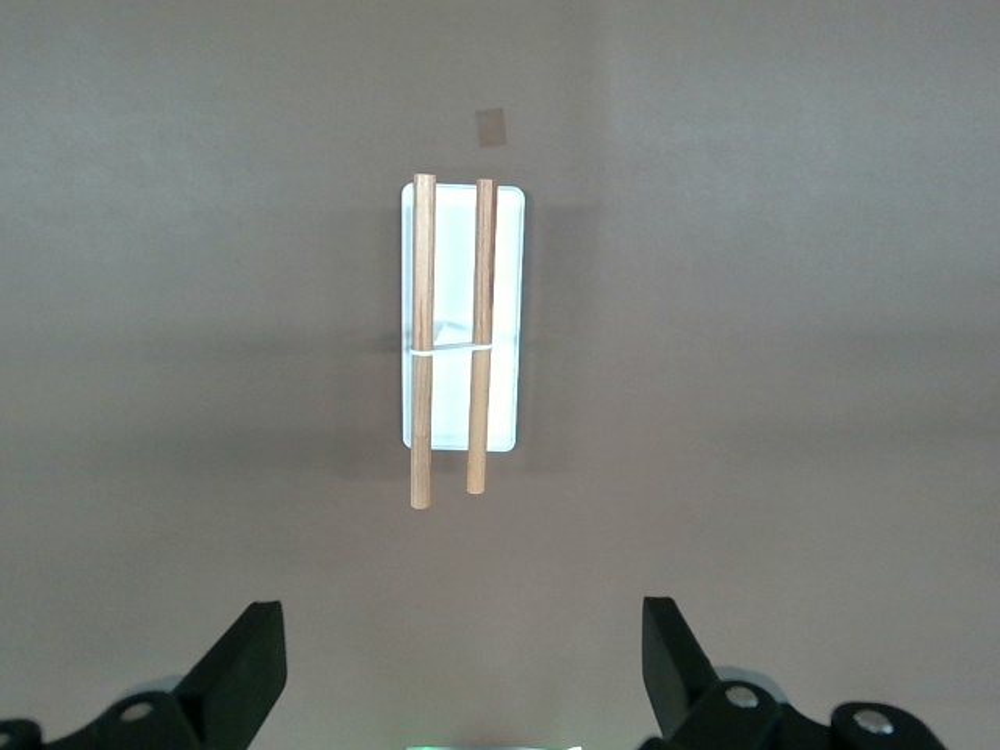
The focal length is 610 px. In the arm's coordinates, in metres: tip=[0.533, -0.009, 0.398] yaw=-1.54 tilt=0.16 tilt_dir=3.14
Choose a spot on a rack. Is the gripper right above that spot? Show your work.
Rack: pixel (455, 330)
Where the gripper would land: (492, 364)
Error right in the picture ≈ -0.033 m
Error up in the picture ≈ 0.016 m
Picture right, in the arm's axes = (cos(yaw), sin(yaw)) = (cos(-1.54), sin(-1.54)) = (0.031, -1.000)
Picture up, in the arm's axes = (-sin(yaw), cos(yaw)) = (1.000, 0.031)
Move = error right × picture right + error up × picture up = -0.033 × (0.031, -1.000) + 0.016 × (1.000, 0.031) = (0.015, 0.033) m
New position = tip + move = (0.533, -0.009) + (0.015, 0.033) = (0.548, 0.024) m
Distance to move = √(0.015² + 0.033²) = 0.036 m
Lined up (within 0.02 m)? 0.036 ≥ 0.02, so no
